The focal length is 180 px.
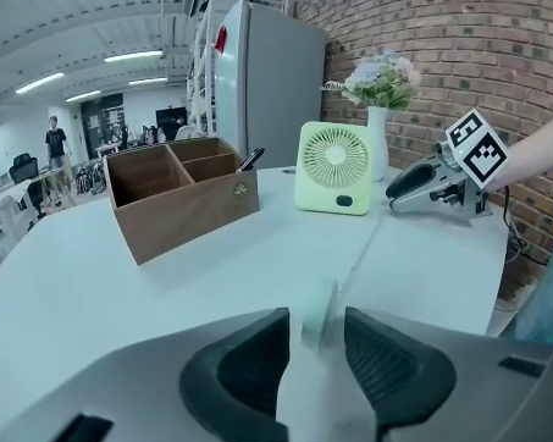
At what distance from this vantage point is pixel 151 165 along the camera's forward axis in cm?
26.0

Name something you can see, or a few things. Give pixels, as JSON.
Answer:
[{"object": "small pale tape measure case", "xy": [320, 315]}]

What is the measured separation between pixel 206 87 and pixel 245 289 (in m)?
1.562

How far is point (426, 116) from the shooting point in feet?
1.846

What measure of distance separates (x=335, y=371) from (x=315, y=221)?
20.5cm

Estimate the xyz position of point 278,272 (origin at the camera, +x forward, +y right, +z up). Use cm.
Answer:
(18.7, 0.2, -5.3)

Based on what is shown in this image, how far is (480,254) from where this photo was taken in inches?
6.44

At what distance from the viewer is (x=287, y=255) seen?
0.210 metres

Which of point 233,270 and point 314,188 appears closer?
point 233,270

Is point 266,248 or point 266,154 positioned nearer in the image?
point 266,248

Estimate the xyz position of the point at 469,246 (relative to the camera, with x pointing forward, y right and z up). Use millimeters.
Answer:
(183, 285, -41)

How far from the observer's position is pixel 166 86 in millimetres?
4378

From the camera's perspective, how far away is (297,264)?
197 millimetres

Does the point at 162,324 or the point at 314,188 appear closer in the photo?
the point at 162,324

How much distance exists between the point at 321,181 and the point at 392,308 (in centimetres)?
22.0

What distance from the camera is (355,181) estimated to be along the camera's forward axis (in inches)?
11.14

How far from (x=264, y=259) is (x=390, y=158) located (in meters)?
0.903

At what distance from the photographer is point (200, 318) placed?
0.474ft
